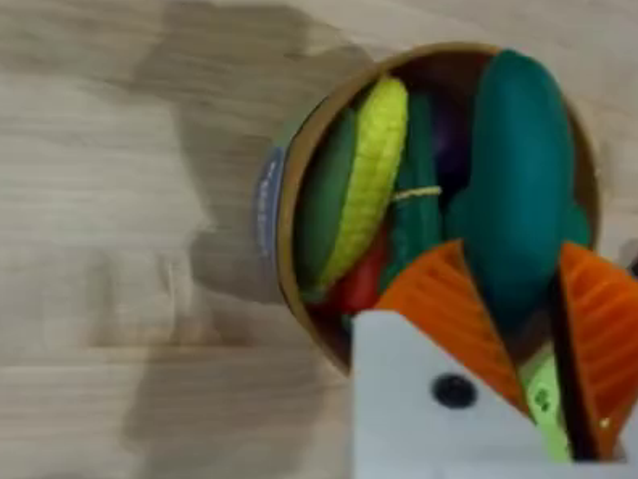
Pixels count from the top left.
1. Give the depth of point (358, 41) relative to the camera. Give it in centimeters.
About 25.5 centimeters.
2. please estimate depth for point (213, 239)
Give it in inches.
About 9.5 inches.
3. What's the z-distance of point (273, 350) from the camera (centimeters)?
About 25.4 centimeters.
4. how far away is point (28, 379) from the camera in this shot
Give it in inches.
About 8.7 inches.
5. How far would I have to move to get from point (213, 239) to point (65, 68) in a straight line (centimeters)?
About 8.1 centimeters.
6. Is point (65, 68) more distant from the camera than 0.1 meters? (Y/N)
Y.
